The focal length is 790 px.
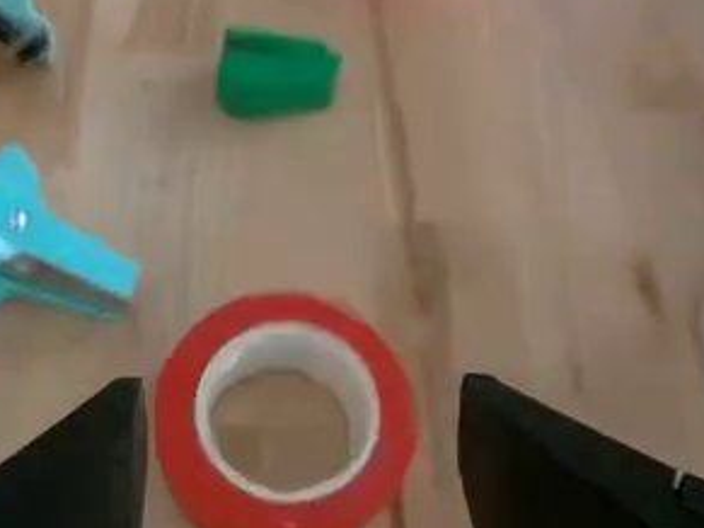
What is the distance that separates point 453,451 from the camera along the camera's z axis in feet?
0.69

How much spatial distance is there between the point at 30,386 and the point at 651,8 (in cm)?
25.8

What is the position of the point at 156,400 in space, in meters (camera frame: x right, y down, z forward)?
(-0.047, 0.033, 0.182)

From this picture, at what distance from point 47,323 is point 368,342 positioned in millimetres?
88

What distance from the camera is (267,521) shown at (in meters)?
0.17

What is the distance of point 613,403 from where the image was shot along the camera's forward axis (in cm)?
22.7

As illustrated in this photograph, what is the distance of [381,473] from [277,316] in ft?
0.15

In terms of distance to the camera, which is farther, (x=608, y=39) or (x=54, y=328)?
(x=608, y=39)

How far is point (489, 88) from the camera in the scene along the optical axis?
10.91 inches

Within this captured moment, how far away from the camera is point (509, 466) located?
9.3 cm

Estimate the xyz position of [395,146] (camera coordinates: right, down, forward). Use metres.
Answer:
(0.013, -0.037, 0.258)

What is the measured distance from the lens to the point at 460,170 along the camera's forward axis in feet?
0.85

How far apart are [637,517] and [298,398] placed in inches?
5.71

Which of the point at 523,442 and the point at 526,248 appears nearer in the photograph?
the point at 523,442

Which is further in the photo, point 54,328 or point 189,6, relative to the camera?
point 189,6

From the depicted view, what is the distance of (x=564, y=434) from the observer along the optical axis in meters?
0.09

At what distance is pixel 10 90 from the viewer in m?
0.24

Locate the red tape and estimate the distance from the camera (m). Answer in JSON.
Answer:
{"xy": [286, 420], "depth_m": 0.206}
